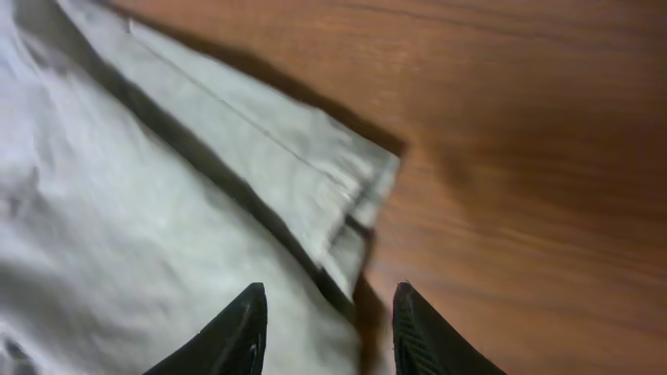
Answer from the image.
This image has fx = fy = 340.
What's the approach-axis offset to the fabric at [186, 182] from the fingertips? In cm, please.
13 centimetres
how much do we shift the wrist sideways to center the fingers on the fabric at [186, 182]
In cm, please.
9 centimetres left
